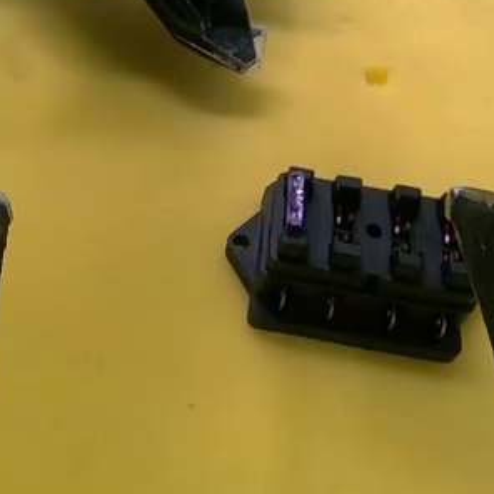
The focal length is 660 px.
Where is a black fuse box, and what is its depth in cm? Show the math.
Pixel: (346, 262)
Edge pixels: (338, 343), (366, 187)
Span in the image = √((366 − 338)² + (343 − 187)²) = 158 px
Real span ≈ 4.7 cm
Depth = focal length × real span ÷ span in the image = 660 × 4.7 ÷ 158 = 19.6 cm
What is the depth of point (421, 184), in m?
0.237
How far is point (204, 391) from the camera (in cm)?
18.7
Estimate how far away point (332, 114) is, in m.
0.255
